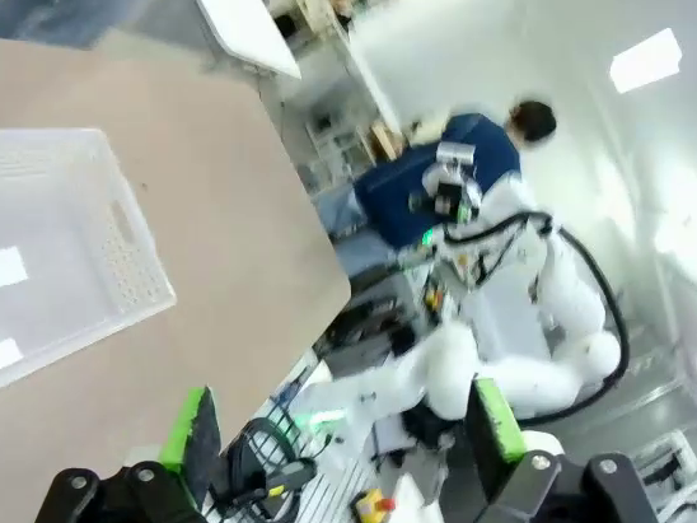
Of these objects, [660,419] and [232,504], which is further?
[660,419]

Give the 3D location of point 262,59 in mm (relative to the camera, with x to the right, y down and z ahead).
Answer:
(-266, -635, 1336)

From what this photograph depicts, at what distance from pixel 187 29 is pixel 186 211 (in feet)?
4.858

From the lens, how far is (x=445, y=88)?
4.538 m

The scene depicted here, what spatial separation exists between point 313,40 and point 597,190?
3.302 meters

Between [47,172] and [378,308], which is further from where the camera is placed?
[378,308]

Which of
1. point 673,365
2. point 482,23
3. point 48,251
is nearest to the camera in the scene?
point 48,251

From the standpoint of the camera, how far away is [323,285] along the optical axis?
3.296 ft

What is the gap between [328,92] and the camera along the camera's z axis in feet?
14.246

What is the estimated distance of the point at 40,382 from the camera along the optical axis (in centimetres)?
34.6

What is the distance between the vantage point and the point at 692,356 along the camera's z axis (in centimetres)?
325.3

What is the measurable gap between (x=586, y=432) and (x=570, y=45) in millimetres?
3564

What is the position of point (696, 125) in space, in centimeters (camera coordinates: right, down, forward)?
(218.2, -82.6, 220.1)

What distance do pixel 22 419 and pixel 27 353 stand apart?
0.208 ft

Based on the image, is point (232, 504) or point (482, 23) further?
point (482, 23)

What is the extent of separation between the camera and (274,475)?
0.751 m

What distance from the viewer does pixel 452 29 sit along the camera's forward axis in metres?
4.198

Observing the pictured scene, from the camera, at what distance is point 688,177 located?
99.97 inches

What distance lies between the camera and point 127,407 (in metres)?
0.429

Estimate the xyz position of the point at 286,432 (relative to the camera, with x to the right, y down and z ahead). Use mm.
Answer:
(-127, 358, 918)

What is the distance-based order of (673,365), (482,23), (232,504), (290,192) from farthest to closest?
(482,23)
(673,365)
(290,192)
(232,504)

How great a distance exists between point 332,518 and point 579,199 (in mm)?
4513

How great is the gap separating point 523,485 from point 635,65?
351.6 centimetres
